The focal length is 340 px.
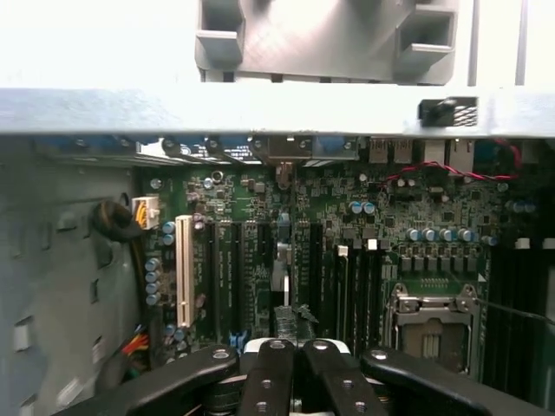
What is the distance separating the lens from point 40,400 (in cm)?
16.6

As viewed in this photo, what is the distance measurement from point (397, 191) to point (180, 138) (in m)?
0.181

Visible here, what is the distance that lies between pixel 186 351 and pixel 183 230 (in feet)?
0.336

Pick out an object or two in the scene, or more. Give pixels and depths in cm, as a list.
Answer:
- processor socket [431,325]: 27.2 cm
- motherboard [347,251]: 25.7 cm

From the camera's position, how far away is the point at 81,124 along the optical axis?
4.54 inches

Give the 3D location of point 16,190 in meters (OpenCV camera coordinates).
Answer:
(-0.115, -0.010, 0.150)

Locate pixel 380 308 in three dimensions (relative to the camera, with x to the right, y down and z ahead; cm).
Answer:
(8.3, 7.7, 27.2)

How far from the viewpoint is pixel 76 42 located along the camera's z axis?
0.888 feet

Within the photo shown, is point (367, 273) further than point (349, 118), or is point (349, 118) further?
point (367, 273)

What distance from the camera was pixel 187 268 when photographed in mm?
259

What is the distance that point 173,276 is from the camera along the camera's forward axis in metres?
0.274

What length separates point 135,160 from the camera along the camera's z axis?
19.6 centimetres

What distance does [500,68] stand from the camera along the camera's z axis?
27.7 cm

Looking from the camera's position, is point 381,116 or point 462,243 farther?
point 462,243

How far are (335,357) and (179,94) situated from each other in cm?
9.7

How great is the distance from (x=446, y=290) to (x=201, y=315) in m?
0.197

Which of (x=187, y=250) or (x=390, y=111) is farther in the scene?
(x=187, y=250)

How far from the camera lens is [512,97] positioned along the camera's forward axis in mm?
114
